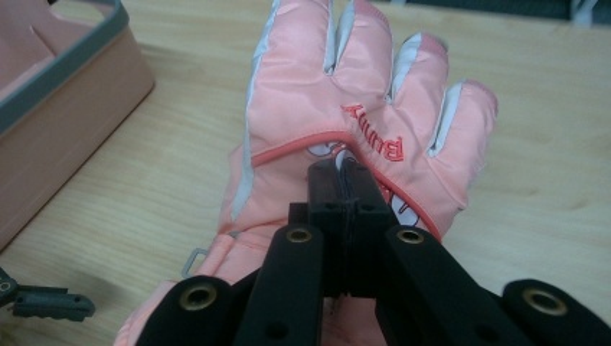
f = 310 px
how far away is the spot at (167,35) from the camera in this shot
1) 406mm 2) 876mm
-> 1
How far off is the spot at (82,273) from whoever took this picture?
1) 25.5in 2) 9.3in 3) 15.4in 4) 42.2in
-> 2
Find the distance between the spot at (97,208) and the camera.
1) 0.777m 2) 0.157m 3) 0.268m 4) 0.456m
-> 3
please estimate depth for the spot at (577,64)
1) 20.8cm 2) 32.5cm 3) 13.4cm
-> 2
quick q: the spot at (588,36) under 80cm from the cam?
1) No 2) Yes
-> 2
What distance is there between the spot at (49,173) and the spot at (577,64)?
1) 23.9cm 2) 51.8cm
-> 2
